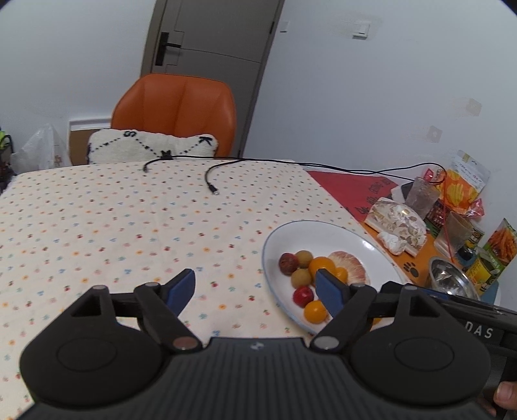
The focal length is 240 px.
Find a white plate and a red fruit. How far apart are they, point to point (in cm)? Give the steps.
White plate: pixel (322, 238), depth: about 35.7 cm
Red fruit: pixel (304, 295), depth: about 25.7 cm
Difference across the image: about 7.2 cm
Depth difference = 35.7 - 25.7 = 10.0 cm
Total distance = sqrt(difference across the image^2 + depth difference^2) = sqrt(7.2^2 + 10.0^2) = 12.3 cm
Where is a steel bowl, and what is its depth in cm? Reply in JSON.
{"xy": [448, 279], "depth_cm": 34.0}
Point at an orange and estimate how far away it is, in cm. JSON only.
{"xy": [315, 312], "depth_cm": 23.9}
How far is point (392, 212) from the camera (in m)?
0.438
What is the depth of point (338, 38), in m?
0.962
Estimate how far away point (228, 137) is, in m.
0.802
